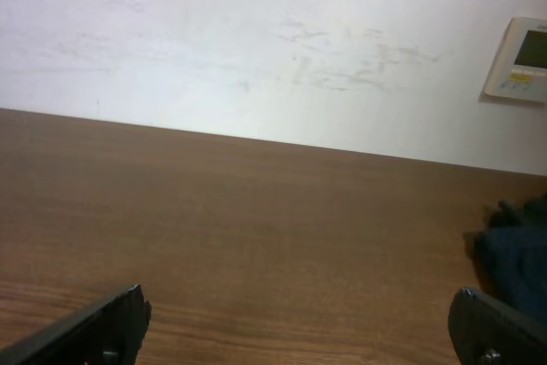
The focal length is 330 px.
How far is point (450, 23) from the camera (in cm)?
51.7
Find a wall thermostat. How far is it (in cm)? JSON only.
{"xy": [538, 60], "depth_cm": 53.1}
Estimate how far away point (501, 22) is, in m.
0.513
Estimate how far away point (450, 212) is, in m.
0.484
